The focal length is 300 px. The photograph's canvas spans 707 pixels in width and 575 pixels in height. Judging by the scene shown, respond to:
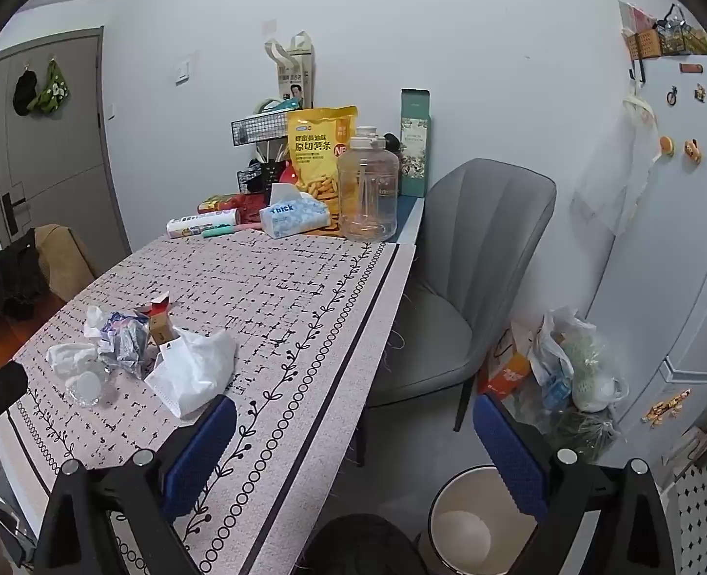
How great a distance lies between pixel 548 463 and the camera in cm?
5.8

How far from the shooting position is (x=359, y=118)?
90.1 centimetres

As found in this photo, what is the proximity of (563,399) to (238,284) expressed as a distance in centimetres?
95.2

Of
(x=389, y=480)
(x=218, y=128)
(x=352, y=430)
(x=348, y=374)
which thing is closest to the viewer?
(x=352, y=430)

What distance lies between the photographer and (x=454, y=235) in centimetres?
87.0

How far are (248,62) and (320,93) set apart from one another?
358mm

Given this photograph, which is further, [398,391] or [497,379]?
[497,379]

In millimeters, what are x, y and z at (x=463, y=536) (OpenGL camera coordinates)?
(268, -592, -497)

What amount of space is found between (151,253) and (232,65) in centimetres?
86.6

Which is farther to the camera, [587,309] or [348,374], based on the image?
[587,309]

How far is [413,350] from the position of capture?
2.454 ft

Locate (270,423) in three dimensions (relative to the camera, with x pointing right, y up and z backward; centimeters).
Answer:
(-7.7, -12.5, -24.9)

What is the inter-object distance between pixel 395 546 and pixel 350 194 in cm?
58.9

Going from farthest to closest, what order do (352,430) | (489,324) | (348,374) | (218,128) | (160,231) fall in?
1. (160,231)
2. (218,128)
3. (489,324)
4. (348,374)
5. (352,430)

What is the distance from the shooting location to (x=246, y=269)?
508 mm

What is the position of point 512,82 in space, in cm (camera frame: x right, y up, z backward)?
(49.3, 65.6, -67.5)

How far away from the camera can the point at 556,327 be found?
90.2 cm

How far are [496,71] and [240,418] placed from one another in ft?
3.50

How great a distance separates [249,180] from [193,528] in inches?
40.73

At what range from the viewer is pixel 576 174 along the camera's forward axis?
0.74 metres

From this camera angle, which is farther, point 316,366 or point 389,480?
point 389,480

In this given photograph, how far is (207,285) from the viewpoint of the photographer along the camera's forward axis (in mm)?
467

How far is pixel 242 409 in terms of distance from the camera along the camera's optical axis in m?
0.26
